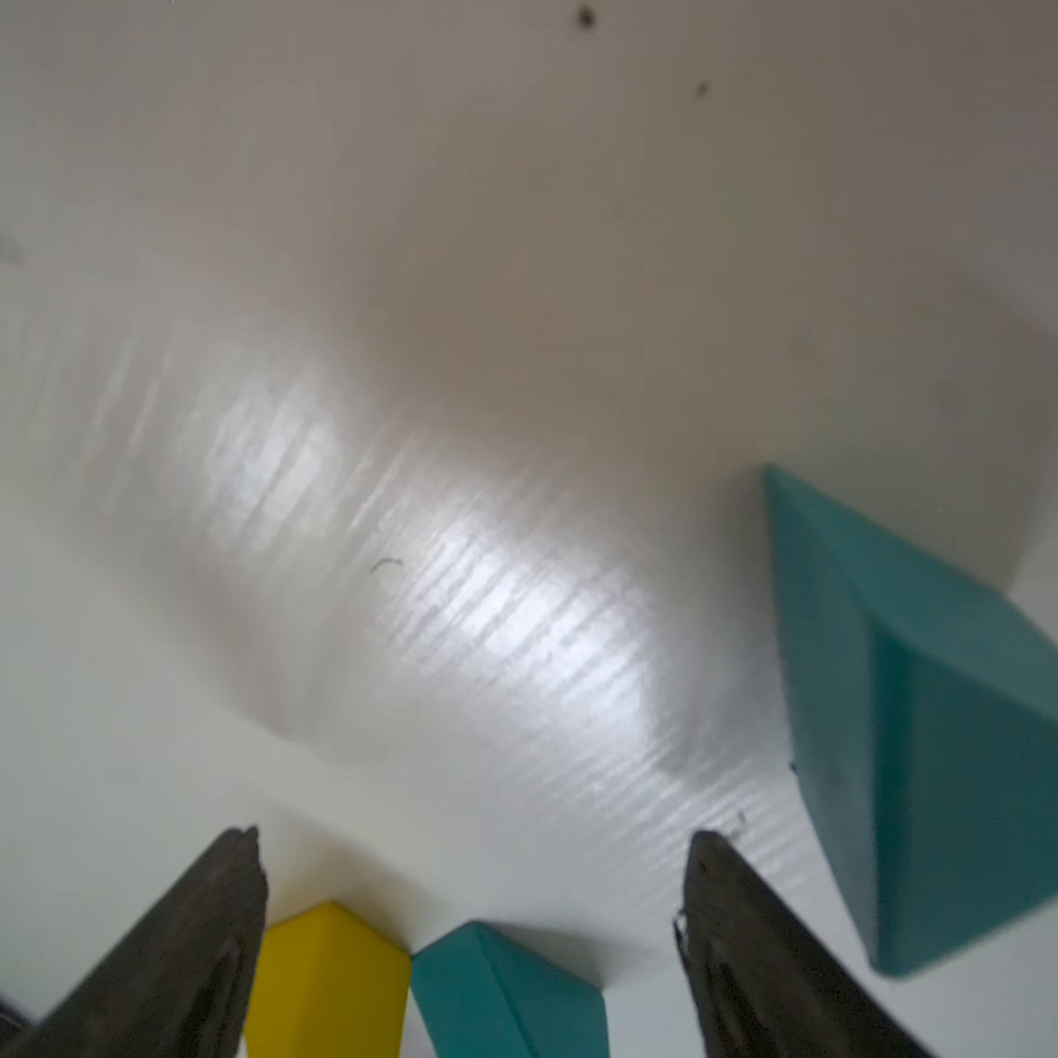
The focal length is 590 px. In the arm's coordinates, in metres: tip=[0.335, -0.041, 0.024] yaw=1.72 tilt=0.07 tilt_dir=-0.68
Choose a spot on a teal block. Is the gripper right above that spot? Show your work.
Teal block: pixel (500, 1001)
Going straight down, the gripper lands at: (475, 782)
Gap right in the image ≈ 0.006 m
Gap up in the image ≈ -0.055 m
Image right, in the arm's axes = (cos(yaw), sin(yaw)) = (cos(1.72), sin(1.72)) = (-0.149, 0.989)
Image up, in the arm's axes = (-sin(yaw), cos(yaw)) = (-0.989, -0.149)
Move = gap right * image right + gap up * image up = 0.006 * (-0.149, 0.989) + (-0.055) * (-0.989, -0.149) = (0.054, 0.014) m
New position = tip + move = (0.335, -0.041) + (0.054, 0.014) = (0.389, -0.027) m
Distance to move = sqrt(0.054^2 + 0.014^2) = 0.056 m
Lined up (within 0.02 m)? 0.056 >= 0.02, so no
